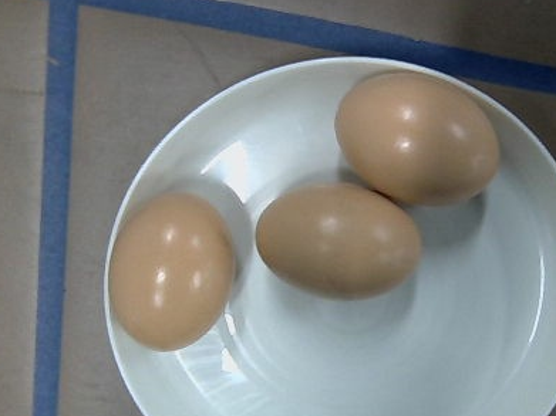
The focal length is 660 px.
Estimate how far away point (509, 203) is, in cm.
28.2
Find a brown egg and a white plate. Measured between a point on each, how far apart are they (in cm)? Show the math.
Brown egg: pixel (174, 263), depth ≈ 25.2 cm
White plate: pixel (357, 408), depth ≈ 31.3 cm
Difference in the image plane ≈ 9.8 cm
Depth difference = 31.3 − 25.2 = 6.1 cm
Straight-line distance = √(difference in the image plane² + depth difference²) = √(9.8² + 6.1²) = 11.5 cm
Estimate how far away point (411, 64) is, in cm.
25.8
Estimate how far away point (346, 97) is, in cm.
25.6
